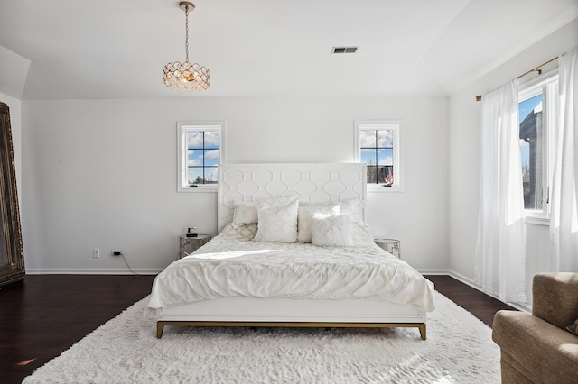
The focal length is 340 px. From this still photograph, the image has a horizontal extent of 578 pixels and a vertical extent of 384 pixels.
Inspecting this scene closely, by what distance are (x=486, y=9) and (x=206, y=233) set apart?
13.5 feet

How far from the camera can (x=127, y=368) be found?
223 cm

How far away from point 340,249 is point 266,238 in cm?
90

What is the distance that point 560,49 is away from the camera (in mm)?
2828

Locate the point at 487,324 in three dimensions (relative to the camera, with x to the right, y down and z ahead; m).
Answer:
(1.70, 1.14, 2.90)

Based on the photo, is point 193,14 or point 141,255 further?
point 141,255

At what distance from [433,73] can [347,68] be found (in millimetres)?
1120

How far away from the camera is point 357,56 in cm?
409

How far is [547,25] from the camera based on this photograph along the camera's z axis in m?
2.90

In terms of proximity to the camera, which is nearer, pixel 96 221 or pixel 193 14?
pixel 193 14

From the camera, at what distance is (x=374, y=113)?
4.85 m

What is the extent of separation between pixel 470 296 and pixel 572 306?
2179 mm

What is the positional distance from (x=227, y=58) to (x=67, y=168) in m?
2.89

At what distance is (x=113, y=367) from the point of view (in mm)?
2240

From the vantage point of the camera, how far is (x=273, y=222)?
3959mm

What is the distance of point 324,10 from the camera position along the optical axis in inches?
120

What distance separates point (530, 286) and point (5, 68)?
20.6ft

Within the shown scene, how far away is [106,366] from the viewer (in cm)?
225

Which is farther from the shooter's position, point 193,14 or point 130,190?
point 130,190

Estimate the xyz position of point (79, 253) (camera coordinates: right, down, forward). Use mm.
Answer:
(-3041, 896, 4902)

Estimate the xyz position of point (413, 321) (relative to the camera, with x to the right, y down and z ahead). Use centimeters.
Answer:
(98, 102, 267)
